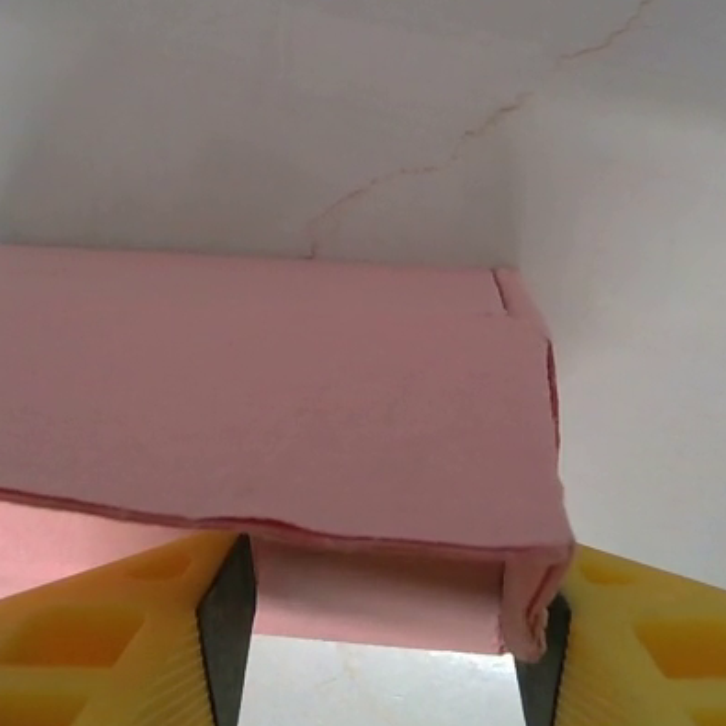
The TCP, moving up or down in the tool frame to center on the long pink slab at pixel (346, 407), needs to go 18 mm up.
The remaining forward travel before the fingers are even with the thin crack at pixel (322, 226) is 113 mm.
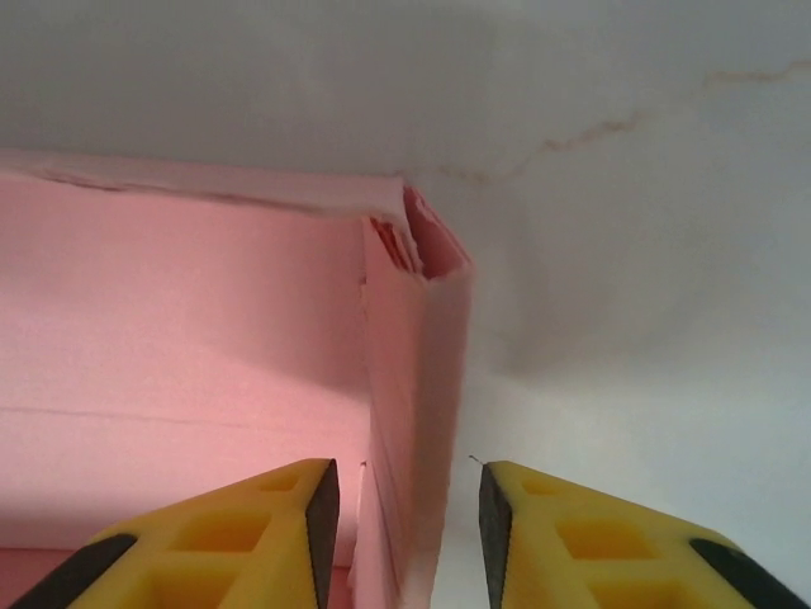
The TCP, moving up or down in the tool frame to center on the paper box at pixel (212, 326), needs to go 22 mm up.
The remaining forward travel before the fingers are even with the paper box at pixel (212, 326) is 21 mm.
